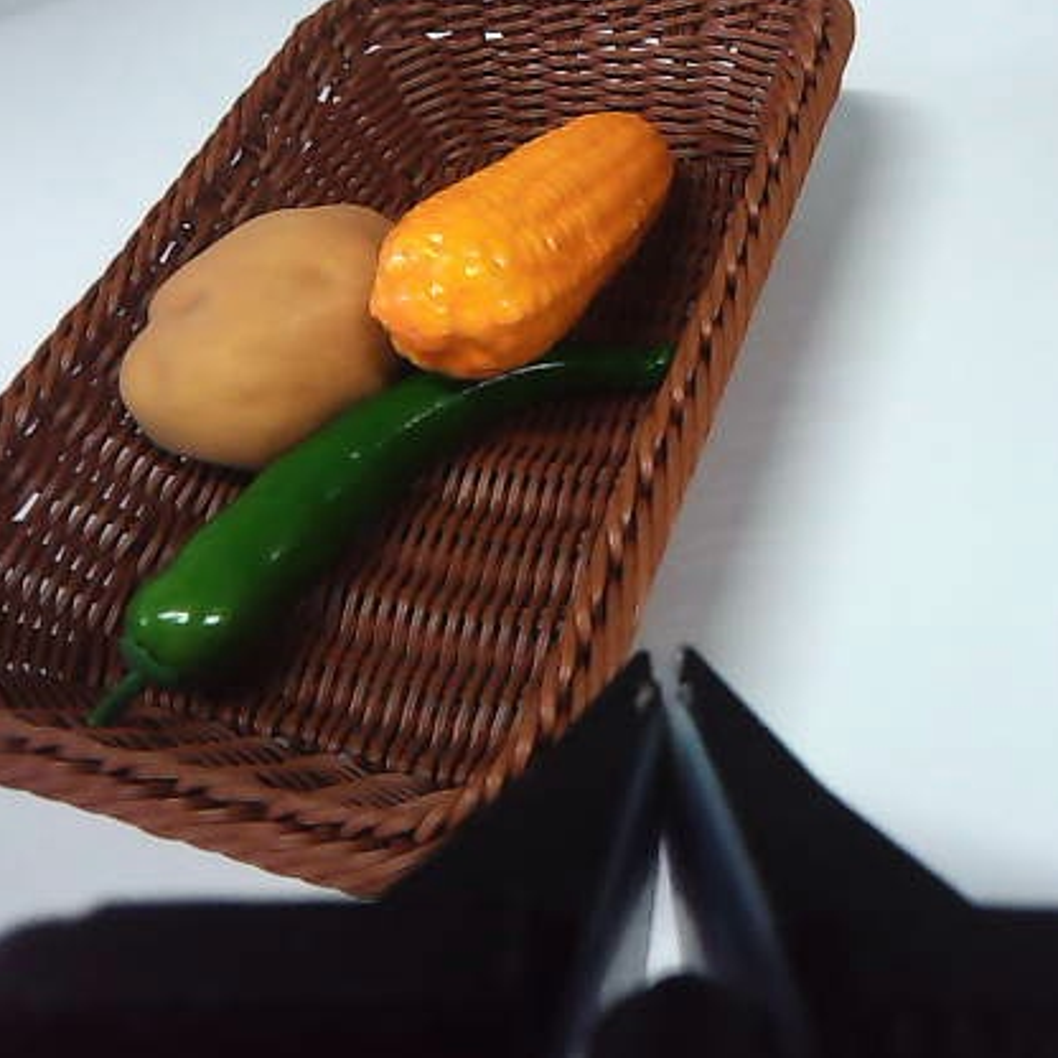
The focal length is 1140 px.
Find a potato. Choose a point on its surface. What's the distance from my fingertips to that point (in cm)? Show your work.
Where the fingertips would meet: at (675, 734), depth ≈ 12.3 cm
Potato: at (258, 342), depth ≈ 29.8 cm
Forward = object depth - fingertip depth = 29.8 - 12.3 = 17.5 cm
Right of the fingertips ≈ -10.7 cm
Down from the fingertips ≈ -6.0 cm
Straight-line distance = sqrt(forward^2 + right^2 + down^2) = sqrt(17.5^2 + (-10.7)^2 + (-6.0)^2) = 21.4 cm
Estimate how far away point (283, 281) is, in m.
0.306
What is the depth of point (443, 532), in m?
0.316
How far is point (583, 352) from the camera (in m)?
0.332
